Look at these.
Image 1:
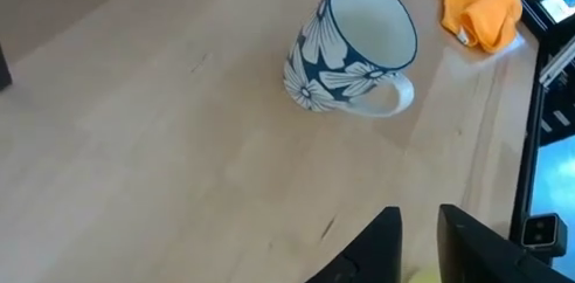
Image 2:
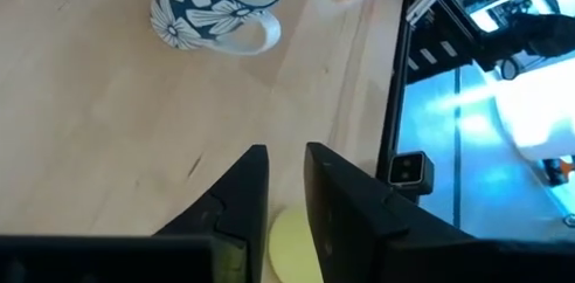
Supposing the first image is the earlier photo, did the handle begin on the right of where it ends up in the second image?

yes

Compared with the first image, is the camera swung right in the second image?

yes

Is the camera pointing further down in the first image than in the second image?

no

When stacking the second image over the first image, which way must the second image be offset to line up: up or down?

down

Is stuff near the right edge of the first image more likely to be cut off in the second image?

no

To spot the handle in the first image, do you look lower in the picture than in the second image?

yes

